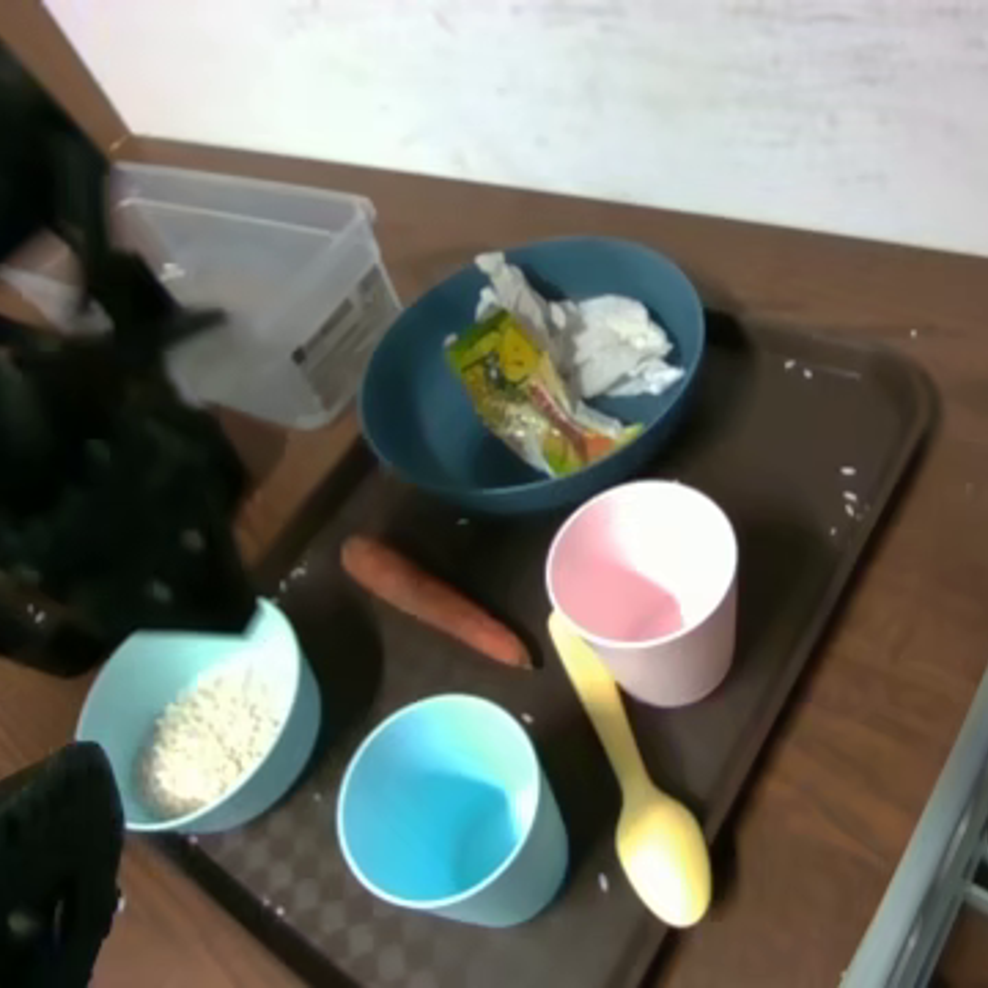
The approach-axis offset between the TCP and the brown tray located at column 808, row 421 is 38.2 centimetres.
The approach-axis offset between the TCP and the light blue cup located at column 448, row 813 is 20.6 centimetres.
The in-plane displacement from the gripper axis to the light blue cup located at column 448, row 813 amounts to 3.9 centimetres left and 20.3 centimetres down.
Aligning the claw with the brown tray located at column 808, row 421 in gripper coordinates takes 14.2 centimetres right and 9.5 centimetres down.
